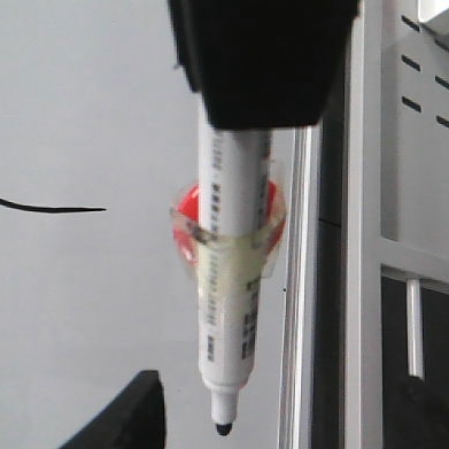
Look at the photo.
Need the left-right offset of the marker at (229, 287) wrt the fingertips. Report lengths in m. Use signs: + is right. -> -0.010
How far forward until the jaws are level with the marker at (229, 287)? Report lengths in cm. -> 1.9
